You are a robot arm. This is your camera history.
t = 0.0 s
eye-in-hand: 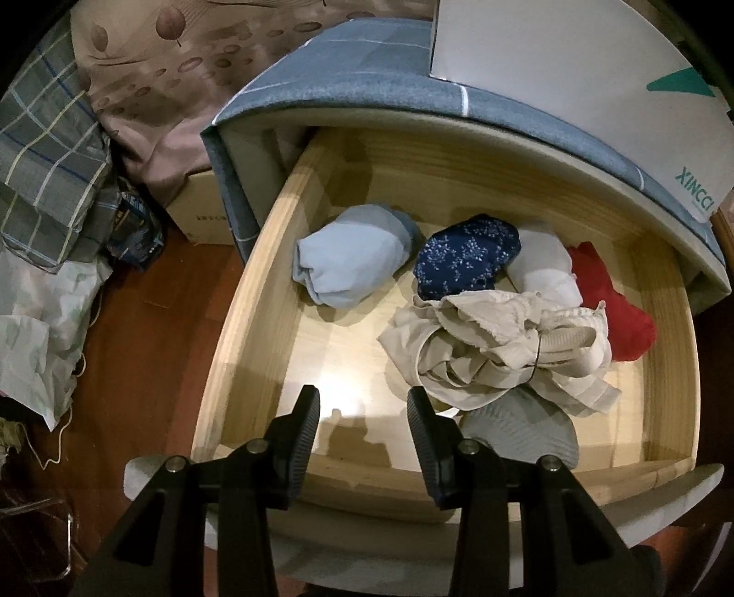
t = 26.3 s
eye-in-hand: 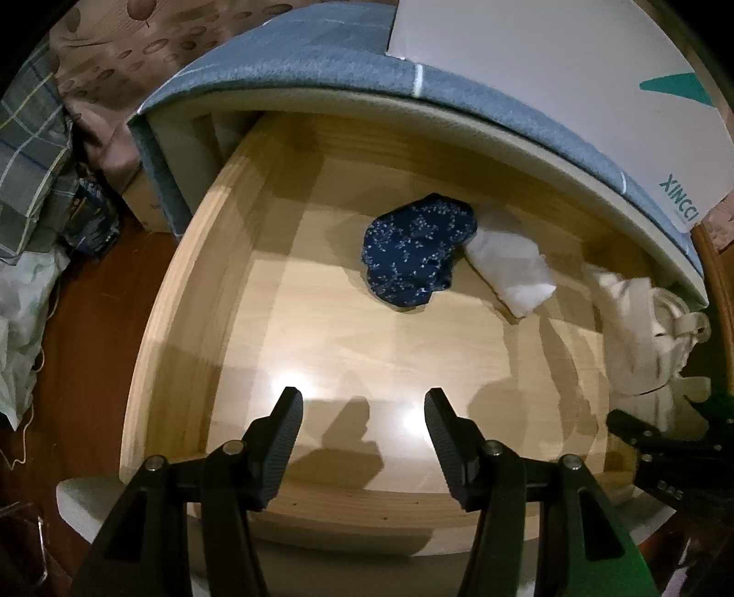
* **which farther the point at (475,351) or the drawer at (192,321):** The point at (475,351)
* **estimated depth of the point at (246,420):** 0.167 m
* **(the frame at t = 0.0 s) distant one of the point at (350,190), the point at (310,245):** The point at (350,190)
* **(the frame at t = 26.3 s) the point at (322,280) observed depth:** 0.207 m
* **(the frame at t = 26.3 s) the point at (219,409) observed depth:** 0.166 m
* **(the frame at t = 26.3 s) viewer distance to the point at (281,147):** 0.198 m
